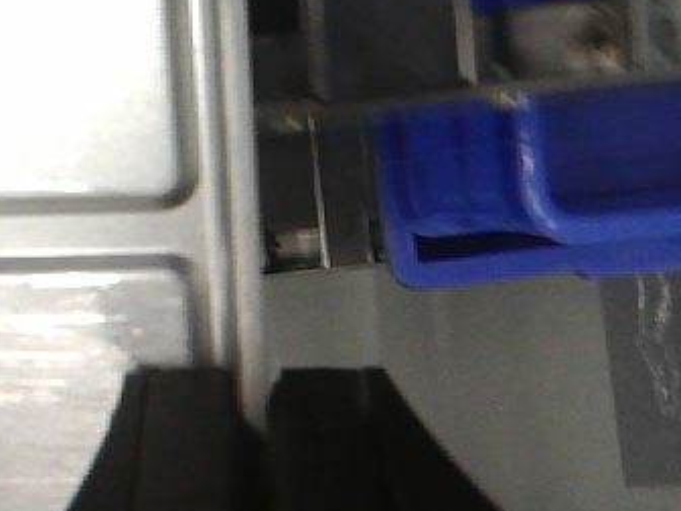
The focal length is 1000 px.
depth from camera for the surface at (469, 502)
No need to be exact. 9 cm.
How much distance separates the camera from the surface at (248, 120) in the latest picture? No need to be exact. 12 cm.
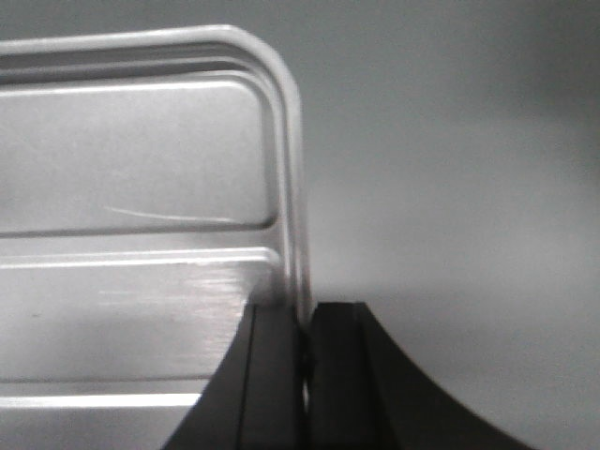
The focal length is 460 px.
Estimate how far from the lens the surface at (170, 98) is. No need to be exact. 11 cm.
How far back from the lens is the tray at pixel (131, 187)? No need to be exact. 12 cm.
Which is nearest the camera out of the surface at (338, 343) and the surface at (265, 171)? The surface at (338, 343).
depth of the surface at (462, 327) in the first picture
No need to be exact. 102 cm.
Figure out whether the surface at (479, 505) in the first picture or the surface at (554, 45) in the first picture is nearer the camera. The surface at (479, 505) in the first picture.
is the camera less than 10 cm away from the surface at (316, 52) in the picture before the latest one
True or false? False.
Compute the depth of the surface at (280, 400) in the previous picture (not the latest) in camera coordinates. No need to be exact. 11 cm.
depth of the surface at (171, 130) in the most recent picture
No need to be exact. 12 cm.
